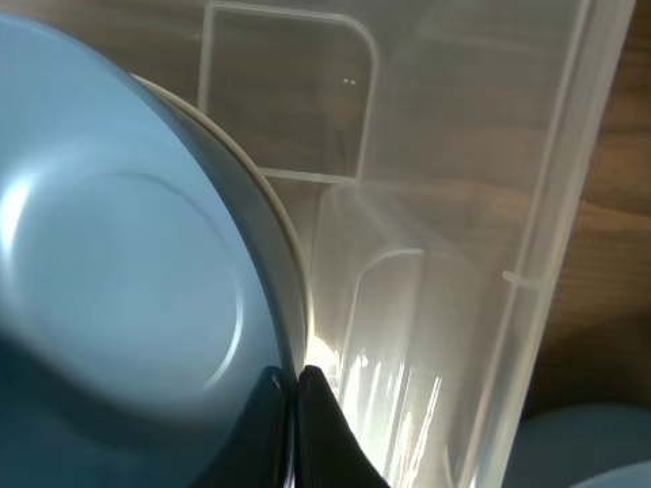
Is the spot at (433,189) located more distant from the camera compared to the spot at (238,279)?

Yep

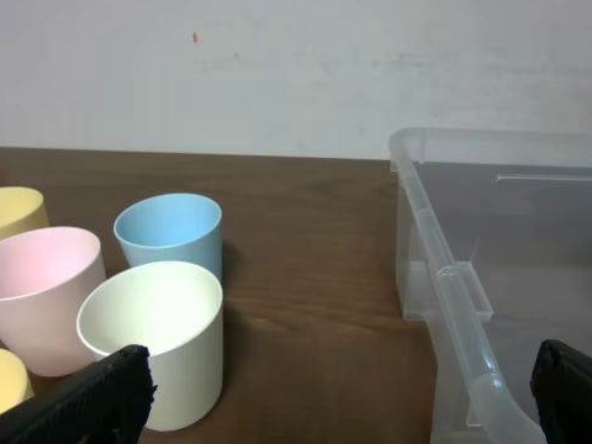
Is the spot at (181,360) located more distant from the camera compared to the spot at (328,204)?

Nope

